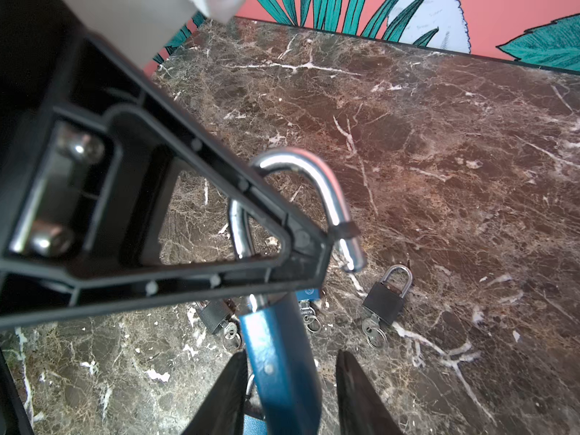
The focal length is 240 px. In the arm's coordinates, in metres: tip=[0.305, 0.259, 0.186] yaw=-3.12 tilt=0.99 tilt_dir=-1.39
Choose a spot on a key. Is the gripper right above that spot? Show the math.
Key: pixel (369, 327)
Going straight down, the gripper lands at: (286, 365)
Gap right in the picture ≈ 0.045 m
Gap up in the picture ≈ 0.033 m
Picture right, in the arm's axes = (cos(yaw), sin(yaw)) = (cos(-3.12), sin(-3.12)) = (-1.000, -0.022)
Picture up, in the arm's axes = (-sin(yaw), cos(yaw)) = (0.022, -1.000)
Move = gap right · picture right + gap up · picture up = 0.045 · (-1.000, -0.022) + 0.033 · (0.022, -1.000) = (-0.044, -0.034) m
New position = tip + move = (0.305, 0.259) + (-0.044, -0.034) = (0.261, 0.225) m
Length of the move = √((-0.044)² + (-0.034)²) = 0.056 m
Lined up (within 0.02 m)? 0.056 ≥ 0.02, so no
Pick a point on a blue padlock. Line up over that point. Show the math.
Blue padlock: pixel (280, 353)
Going straight down, the gripper lands at: (286, 365)
Gap right in the picture ≈ 0.003 m
Gap up in the picture ≈ 0.003 m
Picture right, in the arm's axes = (cos(yaw), sin(yaw)) = (cos(-3.12), sin(-3.12)) = (-1.000, -0.022)
Picture up, in the arm's axes = (-sin(yaw), cos(yaw)) = (0.022, -1.000)
Move = gap right · picture right + gap up · picture up = 0.003 · (-1.000, -0.022) + 0.003 · (0.022, -1.000) = (-0.003, -0.003) m
New position = tip + move = (0.305, 0.259) + (-0.003, -0.003) = (0.302, 0.256) m
Length of the move = √((-0.003)² + (-0.003)²) = 0.004 m
Already lined up (within 0.02 m)? 0.004 < 0.02, so yes
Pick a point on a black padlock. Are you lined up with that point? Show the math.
Black padlock: pixel (385, 301)
Going straight down, the gripper lands at: (286, 365)
Gap right in the picture ≈ 0.063 m
Gap up in the picture ≈ 0.054 m
Picture right, in the arm's axes = (cos(yaw), sin(yaw)) = (cos(-3.12), sin(-3.12)) = (-1.000, -0.022)
Picture up, in the arm's axes = (-sin(yaw), cos(yaw)) = (0.022, -1.000)
Move = gap right · picture right + gap up · picture up = 0.063 · (-1.000, -0.022) + 0.054 · (0.022, -1.000) = (-0.062, -0.055) m
New position = tip + move = (0.305, 0.259) + (-0.062, -0.055) = (0.243, 0.204) m
Length of the move = √((-0.062)² + (-0.055)²) = 0.083 m
Lined up (within 0.02 m)? 0.083 ≥ 0.02, so no
